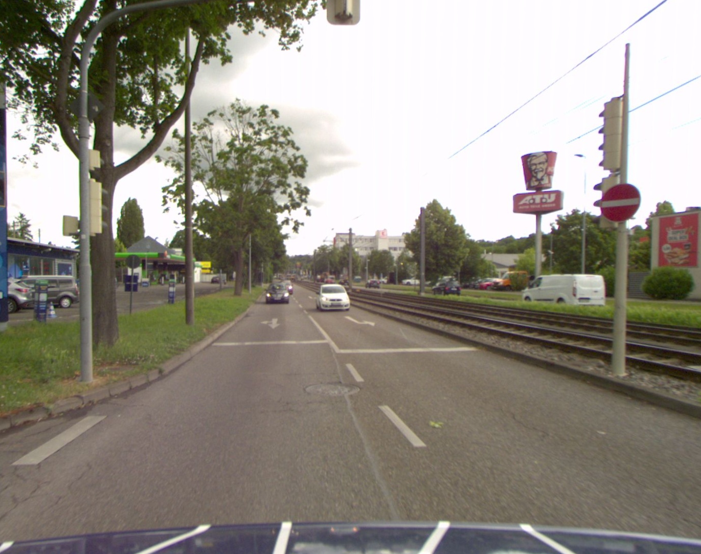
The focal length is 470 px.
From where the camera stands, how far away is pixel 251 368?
9194 millimetres

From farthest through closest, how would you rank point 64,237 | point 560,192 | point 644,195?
point 560,192
point 644,195
point 64,237

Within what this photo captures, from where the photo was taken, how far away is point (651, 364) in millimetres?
8527

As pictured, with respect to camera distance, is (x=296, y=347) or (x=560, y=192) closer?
(x=296, y=347)

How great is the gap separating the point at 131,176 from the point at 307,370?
17.9ft

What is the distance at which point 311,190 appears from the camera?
118 ft

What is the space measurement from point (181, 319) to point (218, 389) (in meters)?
10.9

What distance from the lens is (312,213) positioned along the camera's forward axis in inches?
1474

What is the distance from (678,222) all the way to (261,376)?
140 ft

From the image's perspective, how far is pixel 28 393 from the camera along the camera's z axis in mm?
6246

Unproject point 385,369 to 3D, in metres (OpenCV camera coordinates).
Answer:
(0.54, 1.64, 8.35)

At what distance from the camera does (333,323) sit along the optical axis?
57.1ft

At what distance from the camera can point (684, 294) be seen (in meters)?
34.1

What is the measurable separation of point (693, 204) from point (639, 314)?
30.6m

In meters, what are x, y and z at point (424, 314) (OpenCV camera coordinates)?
(2.84, 1.55, 19.86)

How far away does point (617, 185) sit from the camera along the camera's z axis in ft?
25.4

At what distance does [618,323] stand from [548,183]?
38.4m

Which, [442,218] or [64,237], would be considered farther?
[442,218]

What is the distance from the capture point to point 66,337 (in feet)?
37.8

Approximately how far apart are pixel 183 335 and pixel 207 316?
230 inches

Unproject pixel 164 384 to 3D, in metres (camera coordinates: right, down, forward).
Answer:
(-3.27, 1.87, 7.66)

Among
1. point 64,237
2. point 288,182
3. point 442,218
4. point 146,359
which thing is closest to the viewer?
point 64,237

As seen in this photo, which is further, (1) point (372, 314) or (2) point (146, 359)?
(1) point (372, 314)
